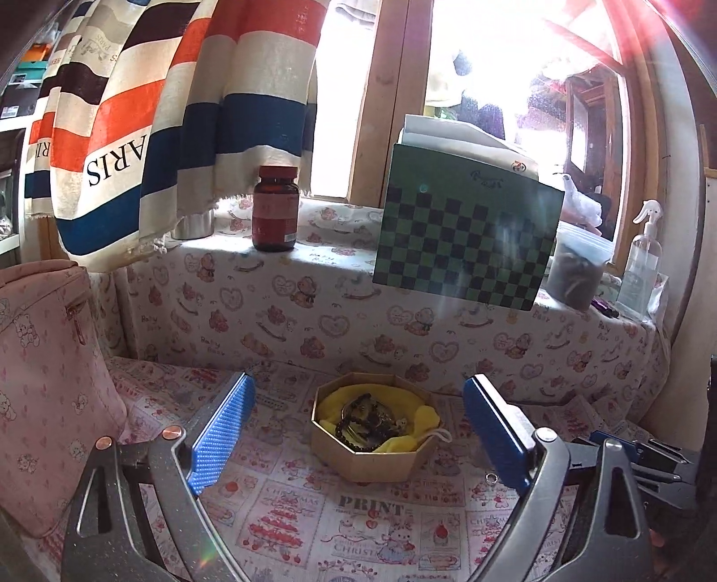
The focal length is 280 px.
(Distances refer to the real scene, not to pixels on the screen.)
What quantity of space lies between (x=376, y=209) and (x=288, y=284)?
180 millimetres

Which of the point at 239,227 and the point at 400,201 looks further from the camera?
the point at 239,227

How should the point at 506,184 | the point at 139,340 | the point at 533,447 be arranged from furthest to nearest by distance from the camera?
the point at 139,340, the point at 506,184, the point at 533,447

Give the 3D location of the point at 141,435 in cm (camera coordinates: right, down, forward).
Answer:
(-21.5, 13.6, 18.6)

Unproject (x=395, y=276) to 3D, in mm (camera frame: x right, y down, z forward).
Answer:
(36, -22, 258)

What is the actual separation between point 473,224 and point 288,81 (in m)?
0.24

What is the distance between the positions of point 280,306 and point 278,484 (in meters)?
0.20

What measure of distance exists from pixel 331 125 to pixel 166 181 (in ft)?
1.01

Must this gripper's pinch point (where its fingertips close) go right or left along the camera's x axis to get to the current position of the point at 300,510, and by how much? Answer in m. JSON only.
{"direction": "left", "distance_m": 0.044}

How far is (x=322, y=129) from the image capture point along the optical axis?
40.8 centimetres

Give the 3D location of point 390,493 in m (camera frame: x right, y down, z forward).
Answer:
(0.028, 0.167, 0.192)

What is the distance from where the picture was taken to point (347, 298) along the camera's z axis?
0.976 feet

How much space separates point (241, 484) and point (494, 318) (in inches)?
11.99

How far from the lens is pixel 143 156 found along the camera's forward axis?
0.826 ft

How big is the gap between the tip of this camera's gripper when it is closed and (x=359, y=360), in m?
0.20

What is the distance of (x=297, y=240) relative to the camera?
14.74 inches

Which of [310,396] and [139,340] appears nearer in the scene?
[310,396]

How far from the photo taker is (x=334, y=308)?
305 millimetres

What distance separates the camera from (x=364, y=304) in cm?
29.8

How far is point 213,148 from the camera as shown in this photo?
218mm

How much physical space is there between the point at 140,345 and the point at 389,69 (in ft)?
1.97

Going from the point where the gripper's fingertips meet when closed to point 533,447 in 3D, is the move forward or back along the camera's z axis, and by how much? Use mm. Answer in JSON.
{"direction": "back", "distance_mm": 70}

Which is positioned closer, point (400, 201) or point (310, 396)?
point (400, 201)

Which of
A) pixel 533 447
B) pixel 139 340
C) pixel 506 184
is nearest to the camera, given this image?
pixel 533 447

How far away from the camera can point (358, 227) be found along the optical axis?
0.37 metres

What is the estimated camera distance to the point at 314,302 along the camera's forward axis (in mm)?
305

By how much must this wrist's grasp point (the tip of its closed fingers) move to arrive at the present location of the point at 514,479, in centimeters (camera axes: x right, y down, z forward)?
(4.6, 1.8, -7.3)
